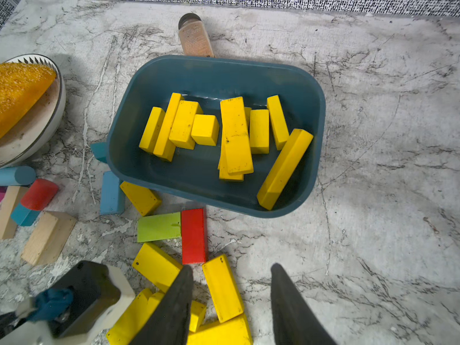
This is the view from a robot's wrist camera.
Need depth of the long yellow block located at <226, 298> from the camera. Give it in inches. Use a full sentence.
Looking through the camera, the long yellow block located at <226, 298> is about 8.5 in away.
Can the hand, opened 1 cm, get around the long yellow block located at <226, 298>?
No
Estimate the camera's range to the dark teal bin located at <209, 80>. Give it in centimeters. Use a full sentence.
Looking through the camera, the dark teal bin located at <209, 80> is about 27.1 cm away.
